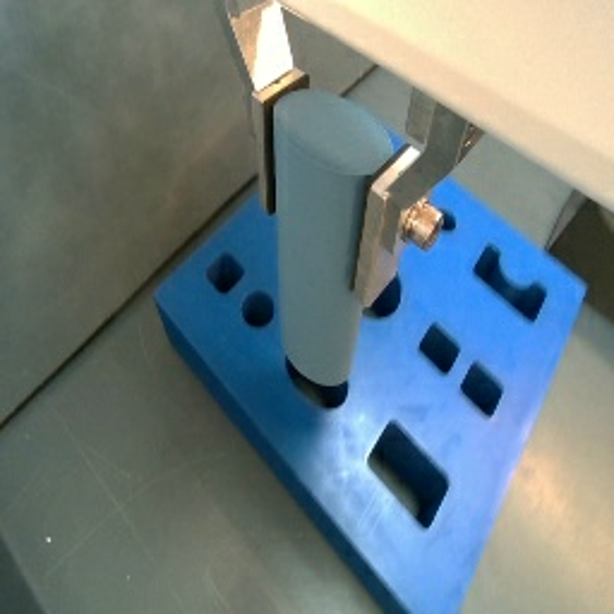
distance camera the point at x=377, y=588
In cm, please.
21.1 cm.
Range to the point at x=262, y=418 (cm)?
22.5 cm.
Which of the two, the point at x=540, y=241 or the point at x=591, y=540, is further from the camera?
The point at x=540, y=241.
Say the depth of the point at x=471, y=334. In cm, please.
26.0 cm.
Give me the range from the camera to the point at x=214, y=514. In cm, please.
24.8 cm.
depth of the point at x=236, y=488
In cm, please.
25.5 cm.
If you stretched a string from the point at x=262, y=418 straight to the point at x=377, y=588, how long would it be (cm)?
9.7 cm.
